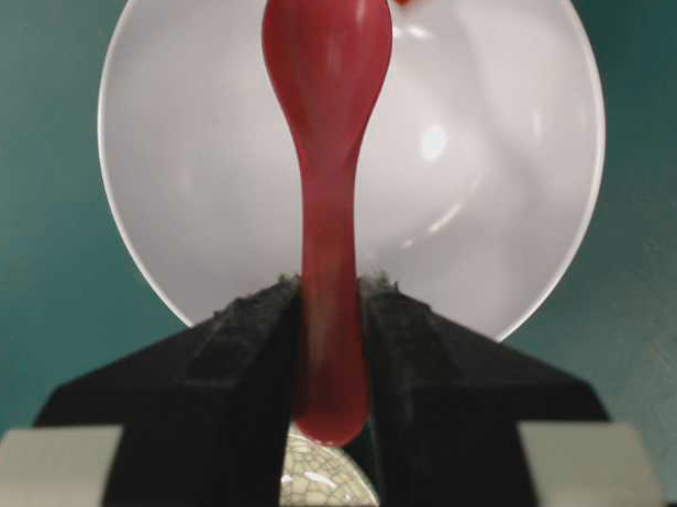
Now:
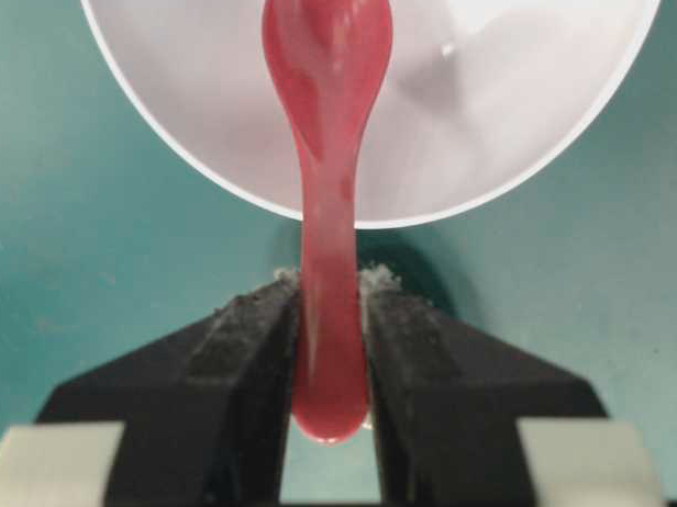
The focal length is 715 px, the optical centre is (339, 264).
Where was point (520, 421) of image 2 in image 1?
on the gripper
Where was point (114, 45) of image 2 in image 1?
[117, 193]
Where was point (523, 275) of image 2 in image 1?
hidden
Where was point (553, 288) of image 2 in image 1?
hidden
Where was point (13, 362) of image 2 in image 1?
out of view
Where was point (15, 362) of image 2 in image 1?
out of view
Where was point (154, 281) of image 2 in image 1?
hidden
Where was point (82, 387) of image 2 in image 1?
on the gripper
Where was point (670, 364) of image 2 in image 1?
out of view
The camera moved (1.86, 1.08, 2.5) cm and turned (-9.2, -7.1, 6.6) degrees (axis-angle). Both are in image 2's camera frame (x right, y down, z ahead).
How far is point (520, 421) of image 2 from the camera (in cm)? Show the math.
Same point in image 1: it moves with the camera, so can't triangulate
Depth ≈ 8.0 cm
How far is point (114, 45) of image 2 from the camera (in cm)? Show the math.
Same point in image 1: (117, 193)
Lens distortion: small
With the camera's turn undone = (117, 193) rotated by (9.2, 7.1, -6.6) degrees = (193, 100)
Disparity in x = 193 - 114 = 79 px
Pixels from centre = 193 - 339 = -146 px
Depth = (focal length · move right - pixels from centre · move ahead) / disparity = (715 · 1.86 - (-146) · 2.5) / 79 = (1329.9 - (-365)) / 79 = 1694.9 / 79 = 21.5 cm
